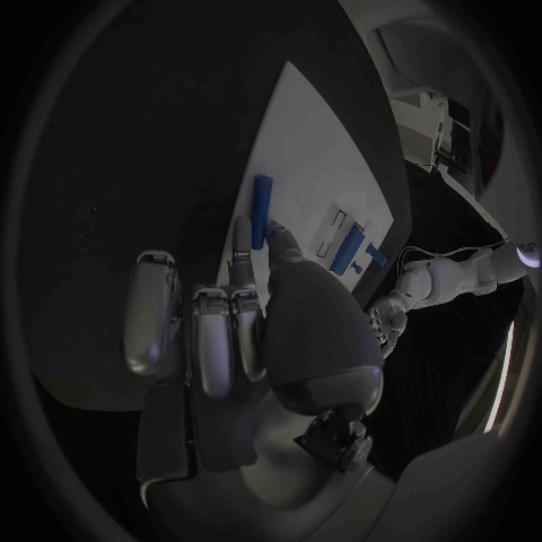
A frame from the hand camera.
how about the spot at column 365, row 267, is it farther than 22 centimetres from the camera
Yes
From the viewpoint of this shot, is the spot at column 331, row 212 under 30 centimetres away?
Yes
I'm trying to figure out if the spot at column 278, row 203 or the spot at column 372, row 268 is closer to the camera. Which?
The spot at column 278, row 203 is closer to the camera.
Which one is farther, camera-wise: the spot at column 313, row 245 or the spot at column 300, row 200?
I think the spot at column 313, row 245.
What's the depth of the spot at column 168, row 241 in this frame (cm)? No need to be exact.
11 centimetres.
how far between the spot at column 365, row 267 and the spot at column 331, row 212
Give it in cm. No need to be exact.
Around 24 centimetres, point to point.
